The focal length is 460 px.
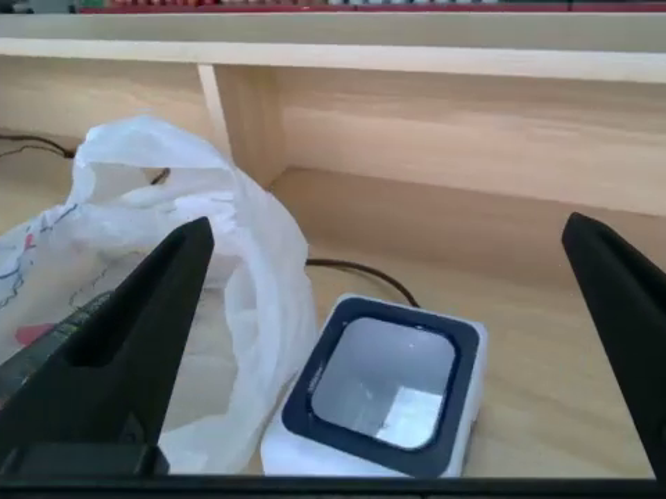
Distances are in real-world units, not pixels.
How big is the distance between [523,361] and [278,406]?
0.193 m

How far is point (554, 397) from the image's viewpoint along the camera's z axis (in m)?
0.300

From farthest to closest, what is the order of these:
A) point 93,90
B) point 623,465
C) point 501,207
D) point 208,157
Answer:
point 93,90
point 501,207
point 208,157
point 623,465

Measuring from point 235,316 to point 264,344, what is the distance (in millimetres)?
39

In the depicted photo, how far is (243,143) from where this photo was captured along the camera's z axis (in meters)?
0.498

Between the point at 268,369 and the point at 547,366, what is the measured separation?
208 mm

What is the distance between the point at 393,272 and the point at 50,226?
0.291 meters

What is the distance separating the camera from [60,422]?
6.7 centimetres

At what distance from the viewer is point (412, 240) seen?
1.490 ft

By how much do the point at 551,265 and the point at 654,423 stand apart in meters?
0.367

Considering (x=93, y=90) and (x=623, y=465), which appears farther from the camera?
(x=93, y=90)

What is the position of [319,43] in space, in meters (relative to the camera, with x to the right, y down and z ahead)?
(-0.011, -0.161, 0.354)

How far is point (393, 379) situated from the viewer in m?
0.242

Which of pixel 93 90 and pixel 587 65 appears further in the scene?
pixel 93 90

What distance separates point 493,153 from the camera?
469 millimetres

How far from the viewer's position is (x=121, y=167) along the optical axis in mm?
406

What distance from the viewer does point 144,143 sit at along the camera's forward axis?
0.378 metres

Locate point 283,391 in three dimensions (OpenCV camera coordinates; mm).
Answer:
(-26, 74, 237)

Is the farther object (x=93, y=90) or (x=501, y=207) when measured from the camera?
(x=93, y=90)

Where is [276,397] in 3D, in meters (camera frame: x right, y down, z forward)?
(-0.028, 0.074, 0.230)

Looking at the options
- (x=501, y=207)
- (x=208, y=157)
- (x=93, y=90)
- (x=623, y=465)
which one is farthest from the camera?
(x=93, y=90)

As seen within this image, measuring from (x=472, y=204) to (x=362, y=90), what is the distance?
173 millimetres

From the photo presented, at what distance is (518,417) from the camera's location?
0.941 ft
